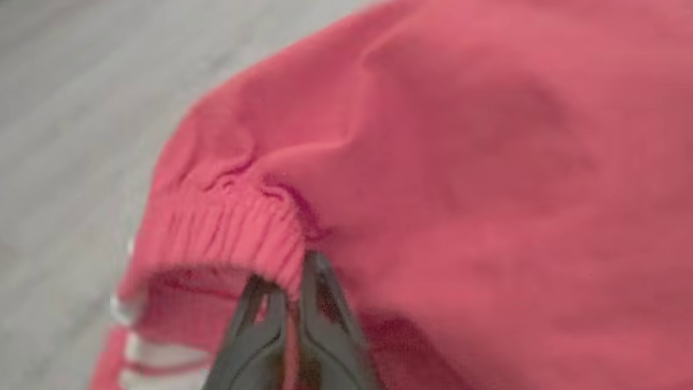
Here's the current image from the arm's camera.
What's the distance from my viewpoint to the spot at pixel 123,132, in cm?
Approximately 82.4 cm

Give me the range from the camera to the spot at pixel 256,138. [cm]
Approximately 14.6 cm

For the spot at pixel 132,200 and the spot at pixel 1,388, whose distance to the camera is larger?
The spot at pixel 132,200

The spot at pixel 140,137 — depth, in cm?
Approximately 81.1 cm

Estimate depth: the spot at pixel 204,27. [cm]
Approximately 108.1 cm

